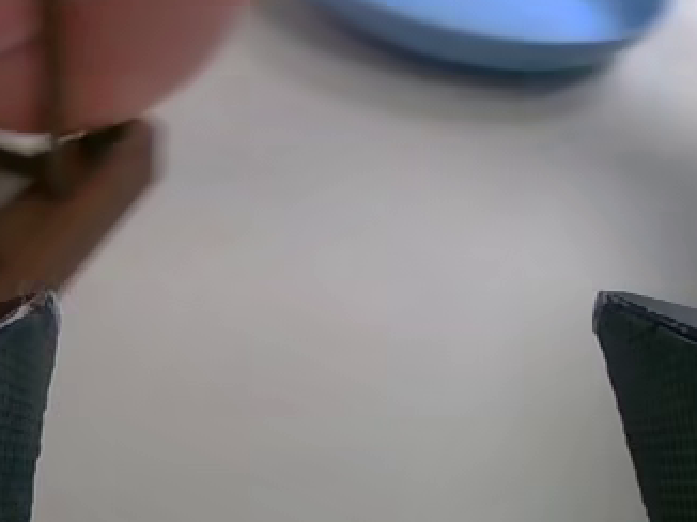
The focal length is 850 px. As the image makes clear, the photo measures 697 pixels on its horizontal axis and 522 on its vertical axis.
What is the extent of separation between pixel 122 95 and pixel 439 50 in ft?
0.593

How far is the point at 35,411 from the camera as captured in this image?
0.092 metres

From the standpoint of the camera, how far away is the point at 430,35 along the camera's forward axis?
0.374m

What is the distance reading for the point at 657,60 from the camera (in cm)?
44.4

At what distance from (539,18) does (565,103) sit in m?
0.085

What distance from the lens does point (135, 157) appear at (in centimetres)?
27.3

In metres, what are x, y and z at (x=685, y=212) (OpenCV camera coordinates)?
(0.130, -0.019, 0.343)

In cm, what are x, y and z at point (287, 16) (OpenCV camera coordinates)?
(-3.0, -12.0, 40.9)

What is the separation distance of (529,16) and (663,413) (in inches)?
15.64

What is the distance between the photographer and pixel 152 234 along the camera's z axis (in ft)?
0.895

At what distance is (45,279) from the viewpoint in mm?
228

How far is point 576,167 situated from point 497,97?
54 millimetres

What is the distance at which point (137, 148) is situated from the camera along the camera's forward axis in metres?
0.275

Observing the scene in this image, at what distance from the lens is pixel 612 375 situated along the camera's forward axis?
10.4 centimetres

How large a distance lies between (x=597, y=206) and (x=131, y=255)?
179 mm

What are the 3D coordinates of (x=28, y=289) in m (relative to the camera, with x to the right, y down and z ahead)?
(-0.086, 0.008, 0.219)

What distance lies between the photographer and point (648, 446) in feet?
0.309
